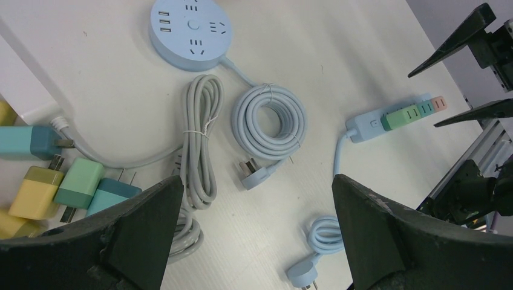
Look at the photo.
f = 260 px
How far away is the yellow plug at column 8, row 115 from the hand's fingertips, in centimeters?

26.5 cm

